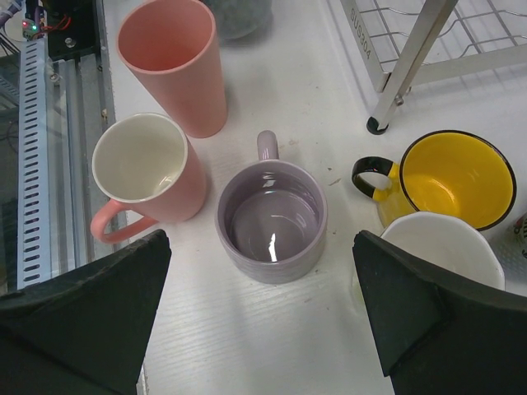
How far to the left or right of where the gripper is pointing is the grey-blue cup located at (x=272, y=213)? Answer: 0.009 metres right.
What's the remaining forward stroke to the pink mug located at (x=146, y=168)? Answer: 0.149 metres.
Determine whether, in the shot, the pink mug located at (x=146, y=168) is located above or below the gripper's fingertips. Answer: Above.
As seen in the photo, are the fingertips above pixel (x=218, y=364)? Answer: Yes.
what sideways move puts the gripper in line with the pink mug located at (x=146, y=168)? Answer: 0.118 metres left.
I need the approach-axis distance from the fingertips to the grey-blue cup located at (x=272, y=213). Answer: 0.120 metres.
